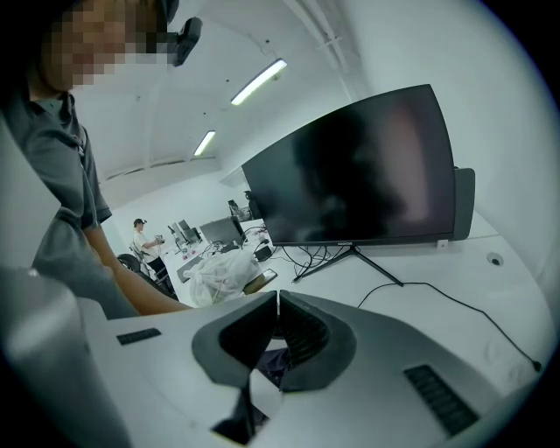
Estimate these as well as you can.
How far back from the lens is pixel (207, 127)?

roughly 263.6 cm

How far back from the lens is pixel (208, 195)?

roughly 384.3 cm

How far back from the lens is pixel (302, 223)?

roughly 43.9 cm

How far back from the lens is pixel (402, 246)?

roughly 37.9 cm

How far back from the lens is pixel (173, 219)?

roughly 311.1 cm

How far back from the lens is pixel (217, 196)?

roughly 402.8 cm

